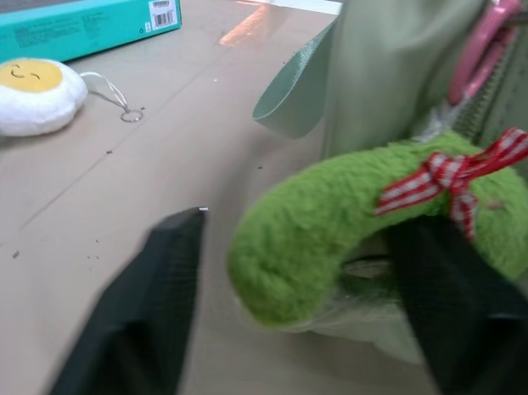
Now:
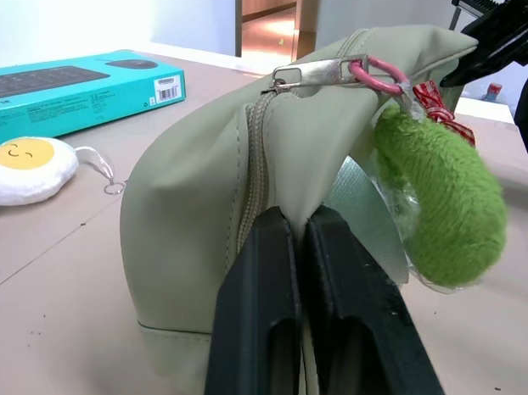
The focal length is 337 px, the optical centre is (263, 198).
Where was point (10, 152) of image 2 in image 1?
[13, 73]
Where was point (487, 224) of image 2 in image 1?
moved
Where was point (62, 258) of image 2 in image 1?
[97, 186]
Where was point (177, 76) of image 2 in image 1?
out of view
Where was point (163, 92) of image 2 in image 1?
[158, 17]
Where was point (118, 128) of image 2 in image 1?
[116, 57]
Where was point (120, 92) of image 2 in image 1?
[113, 15]
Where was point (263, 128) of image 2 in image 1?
out of view
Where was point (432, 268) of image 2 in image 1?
on the gripper
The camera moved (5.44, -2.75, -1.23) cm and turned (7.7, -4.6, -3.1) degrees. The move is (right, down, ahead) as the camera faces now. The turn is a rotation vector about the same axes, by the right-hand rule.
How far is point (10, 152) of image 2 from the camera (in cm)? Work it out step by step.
Same point in image 1: (13, 73)
Lens distortion: small
With the camera's turn undone = (13, 73) rotated by (-7.7, 4.6, 3.1) degrees = (67, 116)
Disparity in x = 67 − 10 = 57 px
Pixels from centre = 67 − 263 = -196 px
Depth = (focal length × move right − pixels from centre × move ahead) ÷ disparity = (337 × 5.44 − (-196) × (-1.23)) ÷ 57 = (1833.28 − 241.08) ÷ 57 = 1592.2 ÷ 57 = 27.9 cm
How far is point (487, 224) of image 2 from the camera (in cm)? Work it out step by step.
Same point in image 1: it moved, so can't triangulate
Depth ≈ 8.4 cm
